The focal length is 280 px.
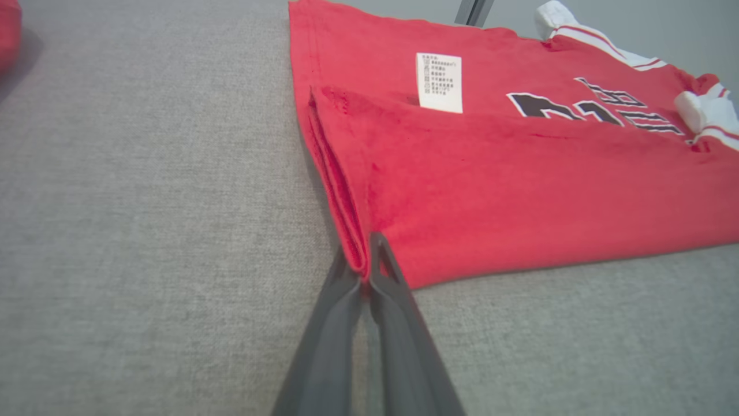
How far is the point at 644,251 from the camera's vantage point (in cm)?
13.3

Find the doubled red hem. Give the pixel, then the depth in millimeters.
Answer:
[346, 208], 107 millimeters

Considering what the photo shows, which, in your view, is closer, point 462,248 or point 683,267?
point 462,248

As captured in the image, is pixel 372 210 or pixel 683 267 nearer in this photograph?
pixel 372 210

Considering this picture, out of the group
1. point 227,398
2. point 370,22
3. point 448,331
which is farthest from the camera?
point 370,22

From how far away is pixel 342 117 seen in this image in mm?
137

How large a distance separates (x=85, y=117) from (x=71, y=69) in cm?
5.1

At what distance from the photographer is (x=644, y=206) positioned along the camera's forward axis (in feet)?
0.48

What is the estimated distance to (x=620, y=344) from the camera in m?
0.11

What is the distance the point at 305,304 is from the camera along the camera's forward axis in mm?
97

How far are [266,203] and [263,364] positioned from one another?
0.194ft

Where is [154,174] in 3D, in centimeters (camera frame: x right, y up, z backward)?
(-8.8, 1.9, -11.4)

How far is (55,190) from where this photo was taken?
10.4cm

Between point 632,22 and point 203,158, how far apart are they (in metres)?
0.94

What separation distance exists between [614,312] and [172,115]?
0.22 metres

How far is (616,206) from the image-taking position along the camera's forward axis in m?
0.14

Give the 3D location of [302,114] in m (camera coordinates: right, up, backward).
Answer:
(-0.033, 0.054, -0.143)

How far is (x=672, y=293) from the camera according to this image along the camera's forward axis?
0.416ft
